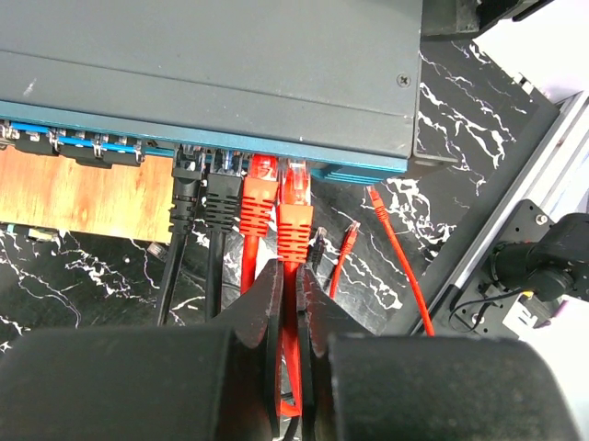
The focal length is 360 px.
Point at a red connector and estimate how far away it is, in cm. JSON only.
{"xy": [260, 186], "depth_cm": 13.9}
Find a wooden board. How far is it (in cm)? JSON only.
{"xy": [121, 201], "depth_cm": 39.1}
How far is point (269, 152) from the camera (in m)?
0.13
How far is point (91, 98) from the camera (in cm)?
11.8
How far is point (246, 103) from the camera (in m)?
0.13
